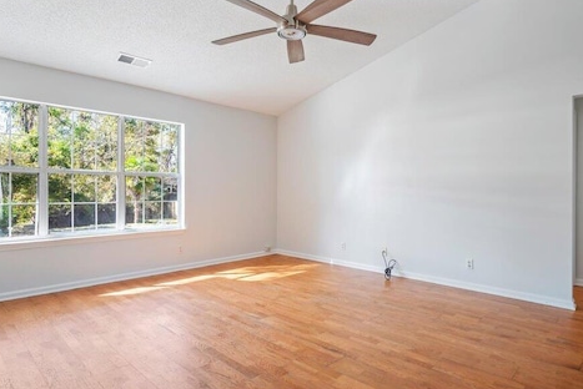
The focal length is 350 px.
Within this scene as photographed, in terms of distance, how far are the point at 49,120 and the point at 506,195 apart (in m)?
5.61

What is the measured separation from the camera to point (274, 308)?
3.70m

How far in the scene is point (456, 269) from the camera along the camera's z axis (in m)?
4.37

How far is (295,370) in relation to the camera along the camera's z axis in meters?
2.43

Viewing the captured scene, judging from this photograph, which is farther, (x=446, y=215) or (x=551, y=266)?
(x=446, y=215)

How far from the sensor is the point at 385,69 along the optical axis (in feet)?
16.7

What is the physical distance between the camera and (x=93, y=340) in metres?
3.02

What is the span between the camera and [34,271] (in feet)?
14.1

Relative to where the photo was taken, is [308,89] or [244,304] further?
[308,89]

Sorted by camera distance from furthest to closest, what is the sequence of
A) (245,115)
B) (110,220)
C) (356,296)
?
(245,115) > (110,220) > (356,296)

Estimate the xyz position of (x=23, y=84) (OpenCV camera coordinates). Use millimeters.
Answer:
(-3061, -1274, 4200)

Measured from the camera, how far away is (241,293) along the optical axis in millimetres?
4247

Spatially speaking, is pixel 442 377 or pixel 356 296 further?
pixel 356 296

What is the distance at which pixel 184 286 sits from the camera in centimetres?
461

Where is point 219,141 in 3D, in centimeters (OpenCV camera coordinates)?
(-121, -91, 600)

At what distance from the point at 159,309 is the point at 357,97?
406 centimetres

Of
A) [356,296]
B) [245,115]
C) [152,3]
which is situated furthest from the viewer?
[245,115]

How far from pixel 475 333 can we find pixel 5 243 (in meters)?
4.92

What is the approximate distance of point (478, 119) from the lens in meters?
4.17

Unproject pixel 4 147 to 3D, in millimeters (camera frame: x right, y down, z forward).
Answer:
(-3244, -538, 4189)

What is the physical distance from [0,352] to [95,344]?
655 millimetres

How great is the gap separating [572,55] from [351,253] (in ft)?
12.5

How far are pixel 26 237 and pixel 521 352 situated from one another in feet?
17.1
